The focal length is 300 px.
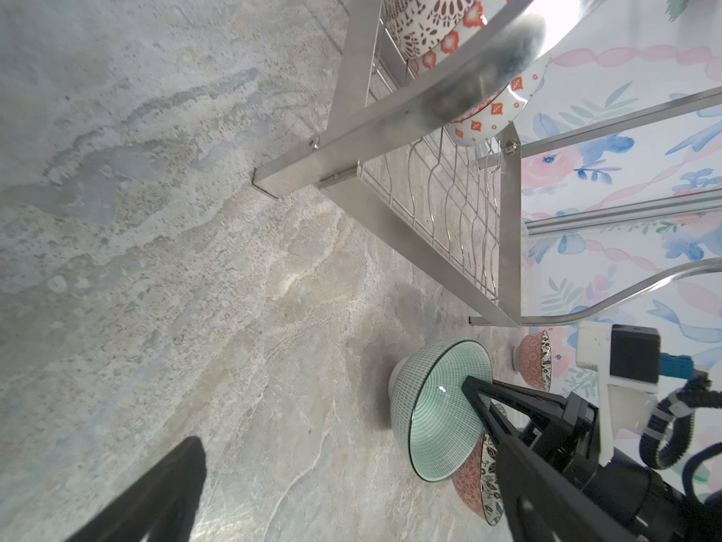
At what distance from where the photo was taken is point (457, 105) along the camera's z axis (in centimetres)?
12.1

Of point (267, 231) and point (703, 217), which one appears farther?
point (703, 217)

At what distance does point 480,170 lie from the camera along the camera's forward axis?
21.84 inches

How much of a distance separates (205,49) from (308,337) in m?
0.177

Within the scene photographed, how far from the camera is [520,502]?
8.0 centimetres

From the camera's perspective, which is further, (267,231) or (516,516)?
(267,231)

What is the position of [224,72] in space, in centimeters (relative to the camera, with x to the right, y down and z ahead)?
(-8.2, -11.1, 18.2)

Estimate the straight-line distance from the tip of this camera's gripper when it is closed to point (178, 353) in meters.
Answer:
0.108

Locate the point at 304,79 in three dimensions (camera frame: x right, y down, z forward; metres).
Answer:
(-0.044, -0.136, 0.233)

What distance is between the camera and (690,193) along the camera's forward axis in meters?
0.699

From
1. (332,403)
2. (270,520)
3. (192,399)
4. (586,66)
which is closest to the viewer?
(192,399)

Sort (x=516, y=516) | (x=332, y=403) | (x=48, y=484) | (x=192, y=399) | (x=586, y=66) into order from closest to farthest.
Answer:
(x=516, y=516)
(x=48, y=484)
(x=192, y=399)
(x=332, y=403)
(x=586, y=66)

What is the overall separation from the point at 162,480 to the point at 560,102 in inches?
27.65

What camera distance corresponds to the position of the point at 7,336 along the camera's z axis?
10.7 cm

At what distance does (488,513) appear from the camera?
0.337 metres

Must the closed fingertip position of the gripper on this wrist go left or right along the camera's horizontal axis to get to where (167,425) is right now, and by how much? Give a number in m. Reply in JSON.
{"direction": "left", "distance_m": 0.092}

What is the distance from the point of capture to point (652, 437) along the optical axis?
23.1cm

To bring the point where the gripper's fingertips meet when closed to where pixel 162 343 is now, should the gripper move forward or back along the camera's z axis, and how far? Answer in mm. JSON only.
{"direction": "forward", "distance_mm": 53}

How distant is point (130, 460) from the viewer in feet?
0.433

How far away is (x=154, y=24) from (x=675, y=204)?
0.997 m

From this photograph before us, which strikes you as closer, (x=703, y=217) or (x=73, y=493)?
(x=73, y=493)

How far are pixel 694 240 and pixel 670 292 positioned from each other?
0.119 meters

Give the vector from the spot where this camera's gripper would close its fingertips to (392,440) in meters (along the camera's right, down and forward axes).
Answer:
(0.033, 0.099, 0.195)

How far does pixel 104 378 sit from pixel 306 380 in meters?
0.115

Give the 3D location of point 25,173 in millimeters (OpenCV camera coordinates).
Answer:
(-129, -35, 115)

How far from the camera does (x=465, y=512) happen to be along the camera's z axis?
0.405 m

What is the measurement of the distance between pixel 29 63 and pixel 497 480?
22.2 centimetres
